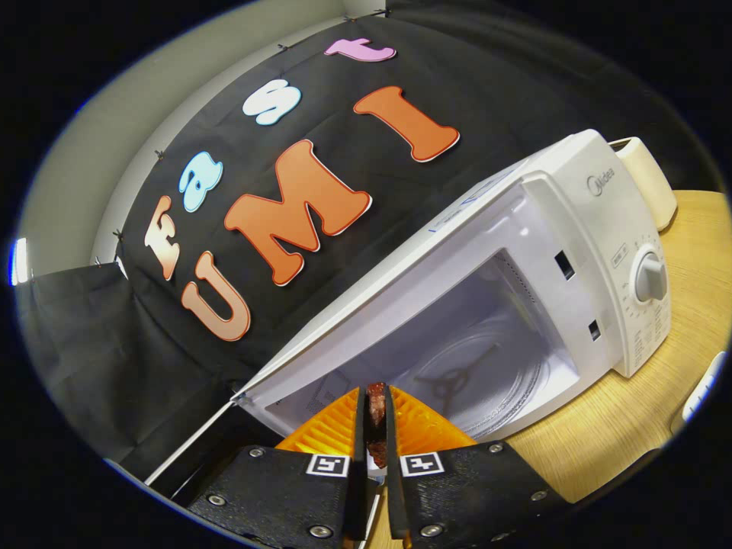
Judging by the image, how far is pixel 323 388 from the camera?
33.6 centimetres

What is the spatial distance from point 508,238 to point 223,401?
3.211ft

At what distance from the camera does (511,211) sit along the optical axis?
123 millimetres

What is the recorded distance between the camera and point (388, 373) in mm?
438

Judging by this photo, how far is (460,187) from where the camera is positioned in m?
0.509

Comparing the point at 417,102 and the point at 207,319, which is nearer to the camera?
the point at 417,102

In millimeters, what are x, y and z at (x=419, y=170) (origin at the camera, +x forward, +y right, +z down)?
(518, 125, -279)

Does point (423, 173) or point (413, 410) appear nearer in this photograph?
point (413, 410)

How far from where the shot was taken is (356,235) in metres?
0.570

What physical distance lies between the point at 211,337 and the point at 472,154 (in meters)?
0.987

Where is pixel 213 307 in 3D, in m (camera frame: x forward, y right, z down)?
(0.683, -0.499, 0.120)

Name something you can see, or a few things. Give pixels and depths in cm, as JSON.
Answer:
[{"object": "microwave", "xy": [568, 252], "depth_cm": 11.5}]

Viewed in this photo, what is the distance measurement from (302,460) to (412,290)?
117 millimetres

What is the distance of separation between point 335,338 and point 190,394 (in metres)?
0.948

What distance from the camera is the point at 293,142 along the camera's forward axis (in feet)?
1.809

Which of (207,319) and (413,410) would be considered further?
(207,319)

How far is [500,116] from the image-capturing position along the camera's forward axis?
0.448 metres

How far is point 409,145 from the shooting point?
0.510m
